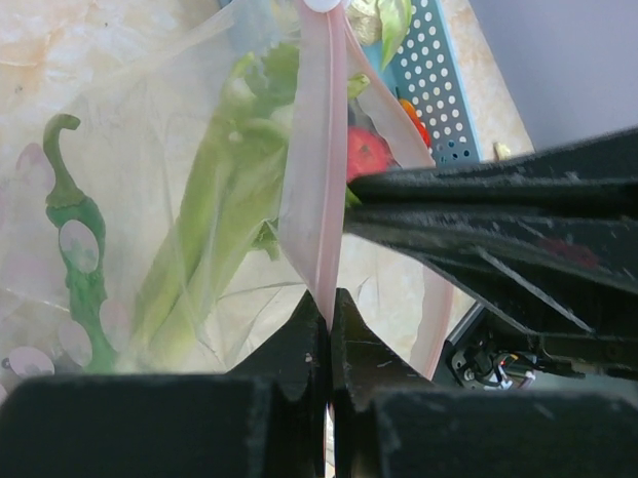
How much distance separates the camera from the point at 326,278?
0.120m

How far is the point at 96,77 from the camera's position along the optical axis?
1.170 ft

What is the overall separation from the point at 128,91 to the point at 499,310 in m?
0.349

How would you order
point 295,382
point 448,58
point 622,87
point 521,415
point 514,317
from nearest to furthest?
point 521,415 < point 295,382 < point 514,317 < point 448,58 < point 622,87

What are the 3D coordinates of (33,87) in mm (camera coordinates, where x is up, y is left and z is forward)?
(113, 213, 333)

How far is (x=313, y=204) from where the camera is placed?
0.421 ft

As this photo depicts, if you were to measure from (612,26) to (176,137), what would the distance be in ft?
1.869

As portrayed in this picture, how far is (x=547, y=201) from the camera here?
0.105 metres

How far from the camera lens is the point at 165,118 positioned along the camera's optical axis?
1.274 ft

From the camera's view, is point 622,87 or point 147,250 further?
point 622,87

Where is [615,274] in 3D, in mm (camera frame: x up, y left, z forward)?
(-8, -63, 92)

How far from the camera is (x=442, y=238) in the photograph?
11.5cm

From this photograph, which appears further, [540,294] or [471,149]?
[471,149]

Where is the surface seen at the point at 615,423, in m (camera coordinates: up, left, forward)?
(-0.014, -0.022, 0.032)

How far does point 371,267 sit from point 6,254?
33.1 cm

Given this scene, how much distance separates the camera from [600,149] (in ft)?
0.326

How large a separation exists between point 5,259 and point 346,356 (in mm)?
328

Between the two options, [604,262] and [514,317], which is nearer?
[604,262]

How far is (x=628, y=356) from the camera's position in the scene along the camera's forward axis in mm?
119

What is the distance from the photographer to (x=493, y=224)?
0.346ft

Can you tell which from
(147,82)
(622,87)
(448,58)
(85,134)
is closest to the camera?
(85,134)

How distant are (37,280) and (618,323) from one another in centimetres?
36.1

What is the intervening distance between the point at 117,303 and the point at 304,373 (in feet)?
1.008
